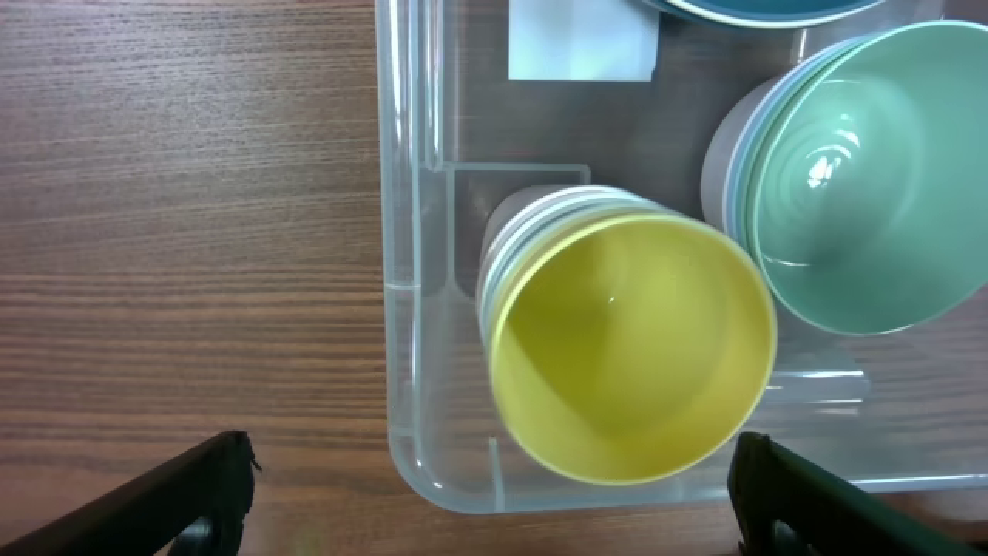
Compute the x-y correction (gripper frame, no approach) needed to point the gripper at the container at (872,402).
Shift 0.240m to the right and 0.136m down.
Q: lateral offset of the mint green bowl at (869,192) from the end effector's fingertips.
My estimate is 0.183m to the right.
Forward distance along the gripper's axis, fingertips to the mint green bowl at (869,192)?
Looks like 0.166m.
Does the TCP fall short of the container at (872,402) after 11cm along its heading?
yes
